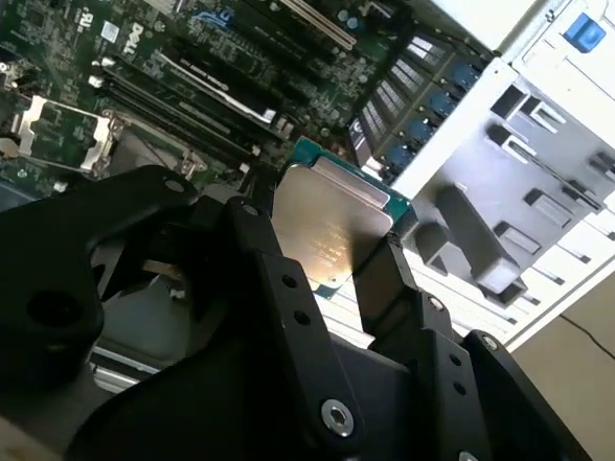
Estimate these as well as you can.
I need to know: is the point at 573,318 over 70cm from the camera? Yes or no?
yes
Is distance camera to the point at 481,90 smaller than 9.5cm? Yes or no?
no
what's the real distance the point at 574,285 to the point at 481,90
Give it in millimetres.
roughly 414mm
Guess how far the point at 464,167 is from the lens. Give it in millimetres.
roughly 426mm
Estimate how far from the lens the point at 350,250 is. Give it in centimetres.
roughly 14.7cm
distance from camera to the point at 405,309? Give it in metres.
roughly 0.123m
